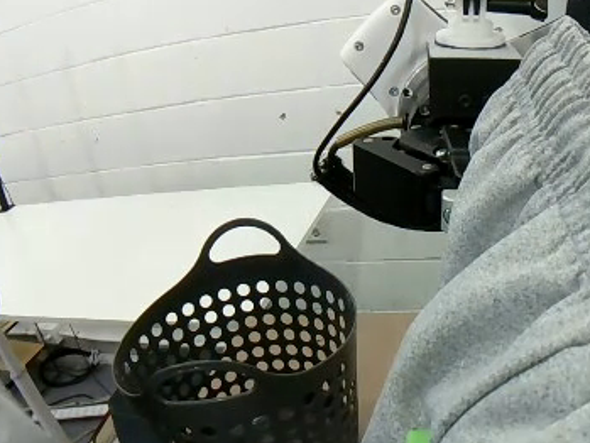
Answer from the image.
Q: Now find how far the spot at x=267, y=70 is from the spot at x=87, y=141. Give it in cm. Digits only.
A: 69.4
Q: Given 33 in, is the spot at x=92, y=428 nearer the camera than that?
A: No.
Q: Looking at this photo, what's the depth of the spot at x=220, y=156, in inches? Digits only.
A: 74.2
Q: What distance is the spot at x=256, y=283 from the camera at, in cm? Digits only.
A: 69.3
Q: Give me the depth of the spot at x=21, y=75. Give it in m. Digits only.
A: 1.958
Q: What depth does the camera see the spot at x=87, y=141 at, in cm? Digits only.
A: 200.0
